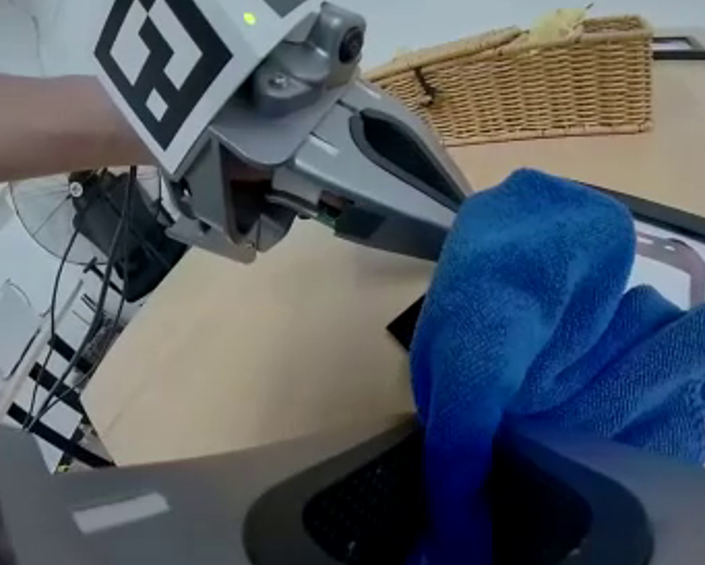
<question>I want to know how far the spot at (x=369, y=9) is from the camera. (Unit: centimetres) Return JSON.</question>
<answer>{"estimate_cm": 71.8}</answer>
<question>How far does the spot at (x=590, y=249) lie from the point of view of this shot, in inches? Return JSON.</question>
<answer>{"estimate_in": 3.1}</answer>
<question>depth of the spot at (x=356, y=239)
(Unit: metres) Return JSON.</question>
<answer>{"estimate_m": 0.147}</answer>
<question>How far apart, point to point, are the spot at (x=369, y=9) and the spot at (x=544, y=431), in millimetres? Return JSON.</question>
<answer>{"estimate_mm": 1031}</answer>
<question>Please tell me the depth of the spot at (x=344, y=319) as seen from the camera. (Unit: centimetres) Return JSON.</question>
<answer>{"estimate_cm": 20.5}</answer>
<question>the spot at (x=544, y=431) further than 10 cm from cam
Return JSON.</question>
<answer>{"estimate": false}</answer>
